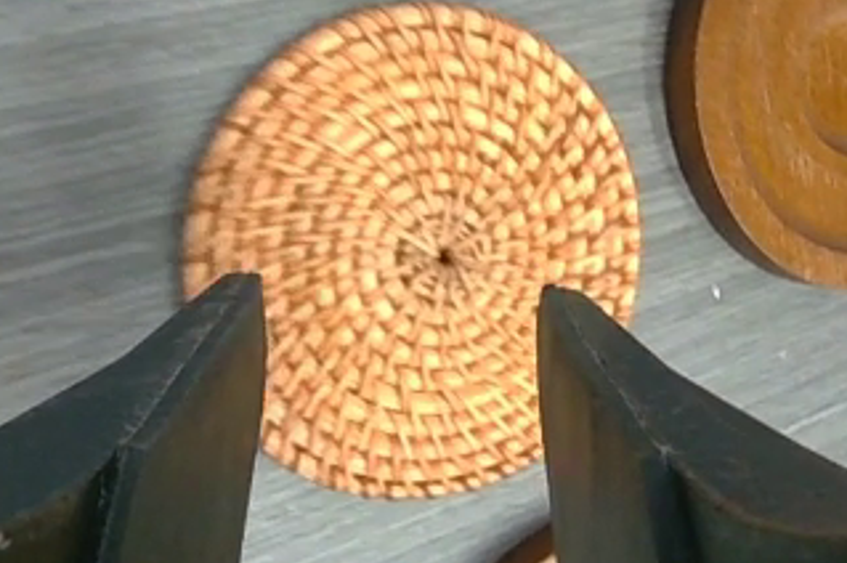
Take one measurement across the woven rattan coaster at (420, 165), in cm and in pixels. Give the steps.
True span ~ 10.6 cm
Edges: (311, 34), (527, 460)
Span in the image = sqrt((527 - 311)**2 + (460 - 34)**2) = 478 px
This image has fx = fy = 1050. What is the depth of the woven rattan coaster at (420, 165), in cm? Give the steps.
Depth = focal length * true span / span in the image = 1050 * 10.6 / 478 = 23.3 cm
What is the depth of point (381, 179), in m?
0.218
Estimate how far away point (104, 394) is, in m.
0.099
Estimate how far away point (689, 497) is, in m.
0.074
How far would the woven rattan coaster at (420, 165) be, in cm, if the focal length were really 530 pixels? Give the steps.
Depth = focal length * true span / span in the image = 530 * 10.6 / 478 = 11.8 cm
